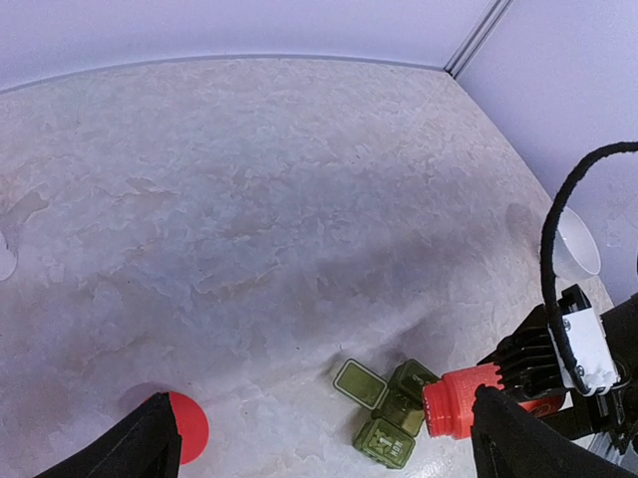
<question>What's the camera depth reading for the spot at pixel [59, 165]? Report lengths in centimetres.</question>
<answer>~27.2 cm</answer>
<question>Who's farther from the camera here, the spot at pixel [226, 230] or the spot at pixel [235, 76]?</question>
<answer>the spot at pixel [235, 76]</answer>
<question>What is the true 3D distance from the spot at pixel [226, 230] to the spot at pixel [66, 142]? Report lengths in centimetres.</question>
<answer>~20.0 cm</answer>
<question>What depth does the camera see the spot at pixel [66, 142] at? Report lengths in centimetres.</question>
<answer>~28.7 cm</answer>
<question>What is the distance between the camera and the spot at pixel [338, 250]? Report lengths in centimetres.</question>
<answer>~33.7 cm</answer>
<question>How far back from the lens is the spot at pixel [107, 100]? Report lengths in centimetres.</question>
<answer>~33.2 cm</answer>
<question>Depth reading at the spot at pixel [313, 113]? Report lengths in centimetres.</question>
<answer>~43.8 cm</answer>
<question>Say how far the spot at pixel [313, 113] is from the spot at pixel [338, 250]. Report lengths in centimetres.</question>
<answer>~20.3 cm</answer>
